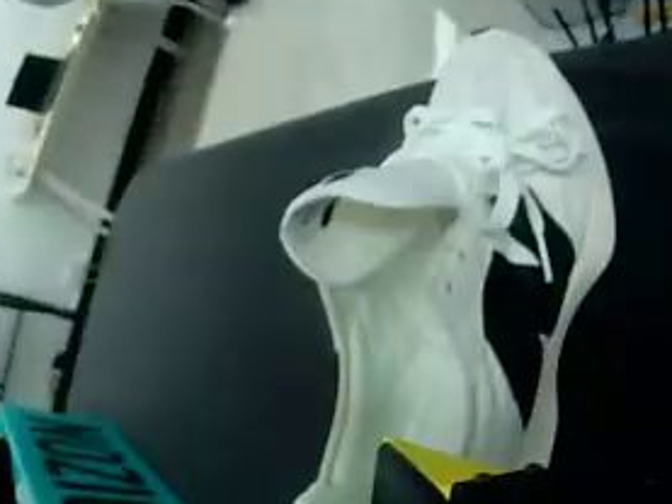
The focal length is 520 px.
Q: Distance of the spot at pixel (30,444) from the lens (m)?
A: 0.43 m
Q: Work out how far the sneaker at (454,313) is from the camera's viewpoint. In m, please.
A: 0.20 m
Q: delta depth the spot at pixel (129,146) vs the spot at pixel (304,56) (m)?
A: 1.04 m
Q: whether the spot at pixel (309,20) is farther from the viewer than the spot at pixel (253,30)
Return a boolean.
A: false
Q: How far is the spot at pixel (236,410) to the spot at pixel (30,444) (m)?
A: 0.23 m
Q: Camera-to-spot at pixel (236,410) range (m)?
A: 0.43 m
Q: distance from camera to the spot at pixel (197,449) (m)?
A: 0.45 m
